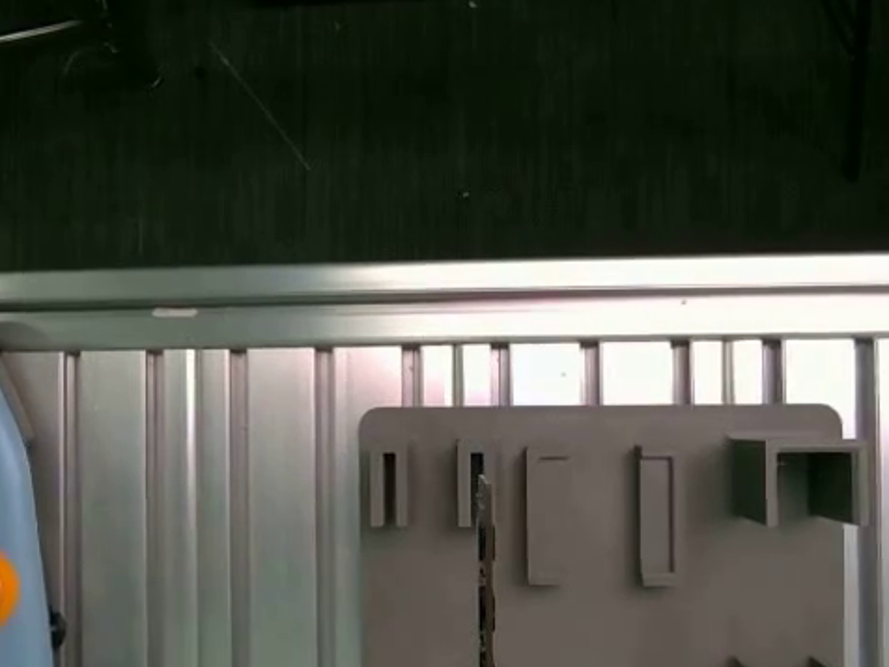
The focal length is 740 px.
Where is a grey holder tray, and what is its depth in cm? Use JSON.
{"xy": [671, 567], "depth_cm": 30.9}
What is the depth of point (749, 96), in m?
1.101
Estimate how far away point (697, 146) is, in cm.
110.5
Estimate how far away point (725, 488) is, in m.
0.316
